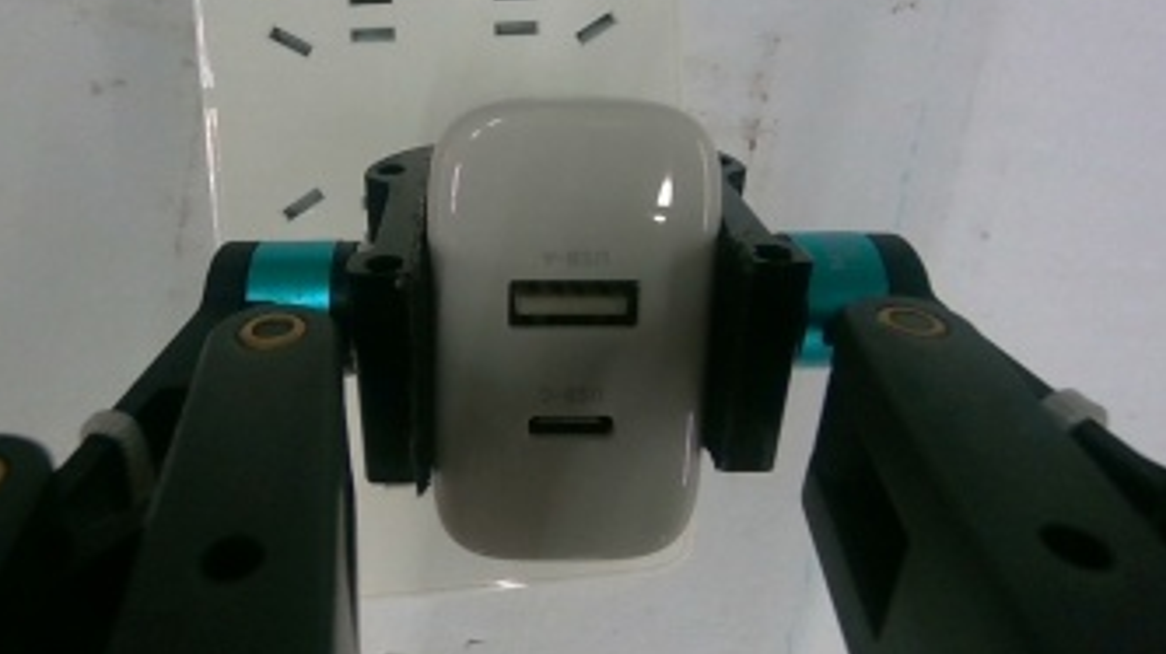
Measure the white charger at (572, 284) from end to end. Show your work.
Physical size ≈ 6.0 cm
Endpoints: (572, 99), (572, 557)
Size in the image = 557 - 99 = 458 px
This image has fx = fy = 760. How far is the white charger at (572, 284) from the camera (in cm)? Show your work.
Depth = focal length * physical size / size in the image = 760 * 6.0 / 458 = 10.0 cm
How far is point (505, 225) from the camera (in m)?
0.092
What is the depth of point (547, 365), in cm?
9.5
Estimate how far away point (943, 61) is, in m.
0.169
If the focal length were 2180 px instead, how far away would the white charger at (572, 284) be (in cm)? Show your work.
Depth = focal length * physical size / size in the image = 2180 * 6.0 / 458 = 28.6 cm
